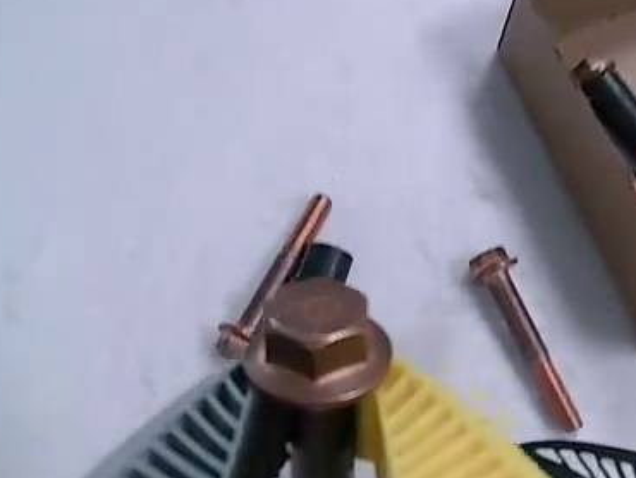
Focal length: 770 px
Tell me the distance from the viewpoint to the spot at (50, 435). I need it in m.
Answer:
0.295 m.
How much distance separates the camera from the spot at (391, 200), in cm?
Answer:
32.5 cm.
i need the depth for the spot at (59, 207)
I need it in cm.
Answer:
32.6 cm.
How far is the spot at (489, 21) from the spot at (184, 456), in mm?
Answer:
297 mm.
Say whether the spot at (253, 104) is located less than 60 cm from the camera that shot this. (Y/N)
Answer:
Y.
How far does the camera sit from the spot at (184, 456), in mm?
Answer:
103 mm.
